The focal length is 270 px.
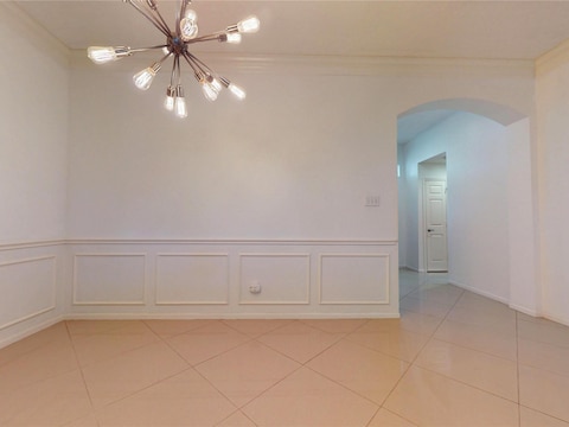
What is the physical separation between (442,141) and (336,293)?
3.63 m

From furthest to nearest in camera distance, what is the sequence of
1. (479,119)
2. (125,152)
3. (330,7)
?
(479,119), (125,152), (330,7)

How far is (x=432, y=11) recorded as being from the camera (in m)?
2.35

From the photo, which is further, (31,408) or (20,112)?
(20,112)

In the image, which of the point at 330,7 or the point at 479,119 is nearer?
the point at 330,7

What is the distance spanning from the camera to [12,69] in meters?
2.35

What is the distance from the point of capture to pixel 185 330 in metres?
2.65

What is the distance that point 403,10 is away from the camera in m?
2.33

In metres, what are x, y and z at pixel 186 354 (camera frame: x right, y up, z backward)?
(-0.78, -1.12, -2.18)

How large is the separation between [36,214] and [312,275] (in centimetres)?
277

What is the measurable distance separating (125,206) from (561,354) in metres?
4.18

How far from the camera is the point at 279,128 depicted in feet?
9.87

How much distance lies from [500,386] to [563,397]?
1.01 ft

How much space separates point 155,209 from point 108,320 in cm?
125

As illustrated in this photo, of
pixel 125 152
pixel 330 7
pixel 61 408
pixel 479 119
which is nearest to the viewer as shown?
pixel 61 408

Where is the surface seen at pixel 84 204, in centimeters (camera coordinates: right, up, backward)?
(-213, 10, -291)

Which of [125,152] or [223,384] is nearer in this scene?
[223,384]

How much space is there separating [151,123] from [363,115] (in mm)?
2328

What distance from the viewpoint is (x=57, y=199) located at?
280 cm

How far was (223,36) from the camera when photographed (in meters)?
1.54

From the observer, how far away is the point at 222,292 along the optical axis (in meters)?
2.96

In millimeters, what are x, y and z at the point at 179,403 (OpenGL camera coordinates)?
(-609, -1105, -1585)

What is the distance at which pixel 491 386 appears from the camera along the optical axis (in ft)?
5.76
